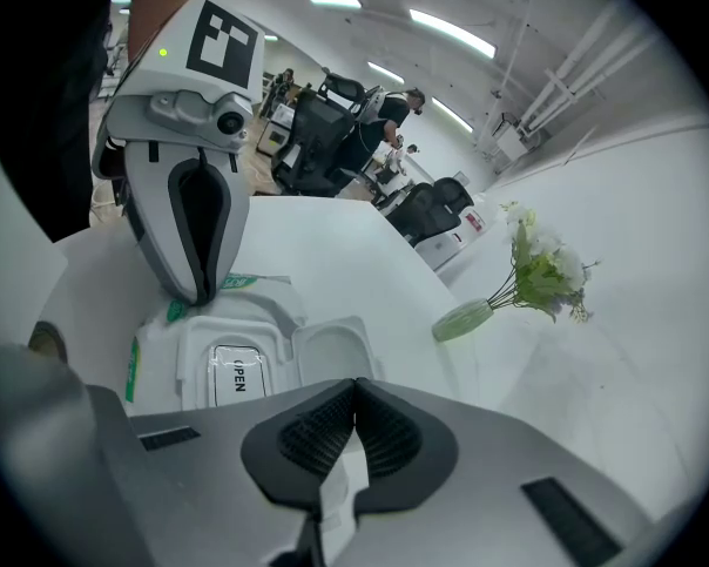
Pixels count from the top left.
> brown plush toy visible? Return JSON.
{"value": false}
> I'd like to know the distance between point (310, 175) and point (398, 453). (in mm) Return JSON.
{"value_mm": 1540}
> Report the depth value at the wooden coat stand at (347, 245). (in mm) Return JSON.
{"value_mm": null}
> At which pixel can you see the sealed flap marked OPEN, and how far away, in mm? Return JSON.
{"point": [241, 373], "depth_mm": 83}
